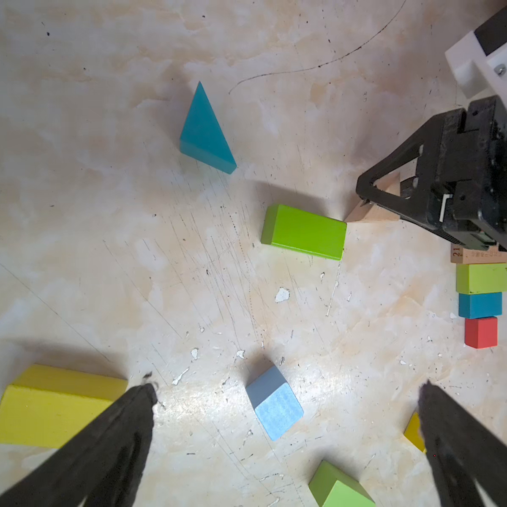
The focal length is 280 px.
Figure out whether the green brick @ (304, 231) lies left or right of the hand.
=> right
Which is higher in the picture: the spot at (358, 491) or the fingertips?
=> the fingertips
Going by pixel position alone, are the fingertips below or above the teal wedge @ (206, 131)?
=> below
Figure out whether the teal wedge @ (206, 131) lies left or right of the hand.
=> left
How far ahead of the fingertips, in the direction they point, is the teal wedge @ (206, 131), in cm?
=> about 14 centimetres
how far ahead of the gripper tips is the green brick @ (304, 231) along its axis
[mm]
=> about 131 millimetres
